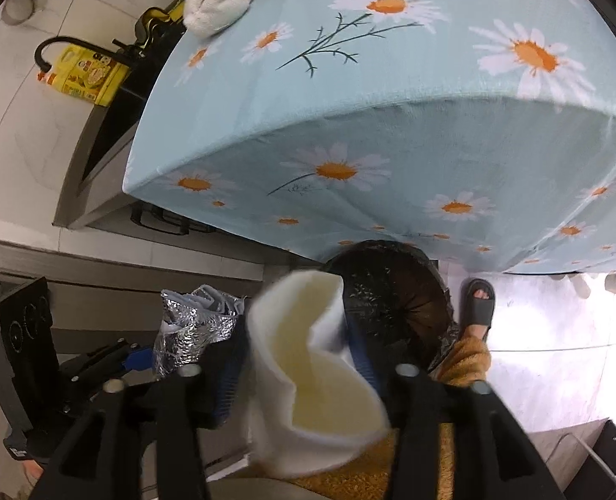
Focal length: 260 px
Camera-to-pixel [207, 407] range?
[a] 6.4 centimetres
[b] 12.4 centimetres
Answer:
a
Which is farther from the spot the photo was taken from, pixel [517, 260] or pixel [304, 371]?
[a] pixel [517, 260]
[b] pixel [304, 371]
Answer:
a
If I drew a straight line from pixel [272, 135] to pixel [207, 407], how long would it be?
[a] 11.2 centimetres
[b] 24.4 centimetres
Answer:
a
How much farther from the viewer is pixel [155, 203] than pixel [275, 112]?
[a] 20.3 centimetres
[b] 11.9 centimetres
[c] 34.7 centimetres
[d] 7.0 centimetres
Answer:
b
